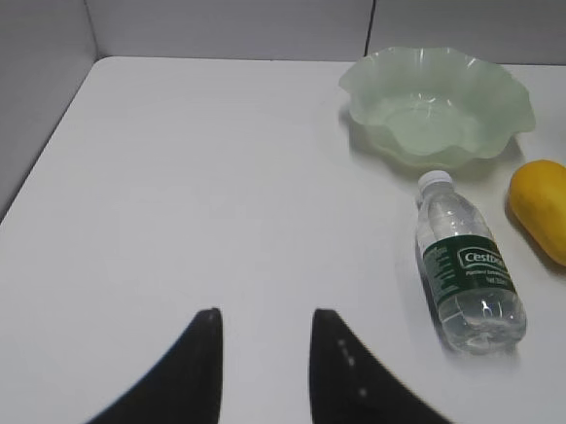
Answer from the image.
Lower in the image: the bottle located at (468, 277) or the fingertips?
In the image, the fingertips appear lower than the bottle located at (468, 277).

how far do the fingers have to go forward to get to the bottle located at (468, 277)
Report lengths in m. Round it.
Close to 0.22 meters.

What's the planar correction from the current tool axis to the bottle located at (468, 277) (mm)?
You'd move 156 millimeters to the right and 97 millimeters down.

